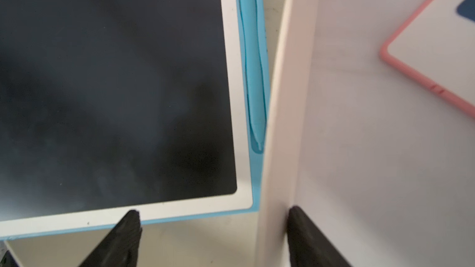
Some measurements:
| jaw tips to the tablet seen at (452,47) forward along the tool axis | 3 cm |
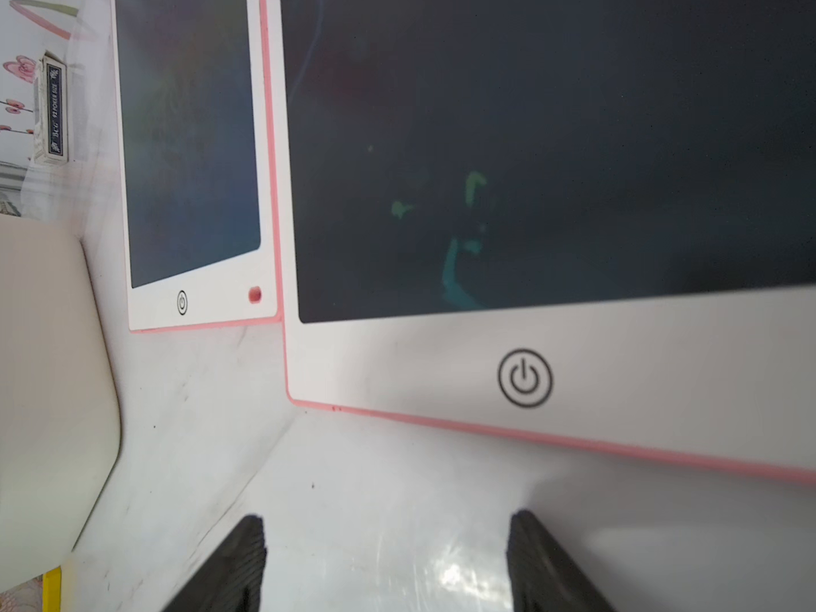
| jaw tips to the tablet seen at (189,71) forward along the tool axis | 17 cm |
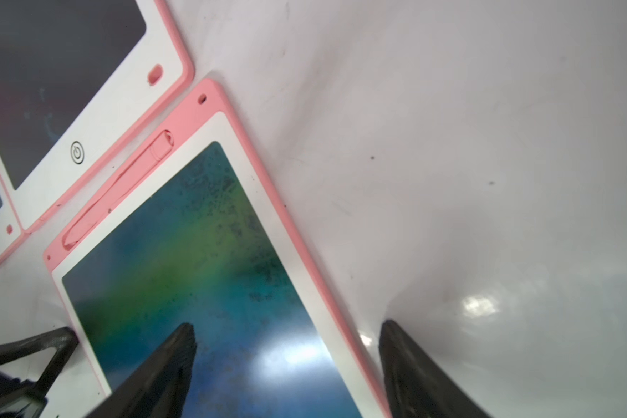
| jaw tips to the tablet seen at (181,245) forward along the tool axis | 4 cm |
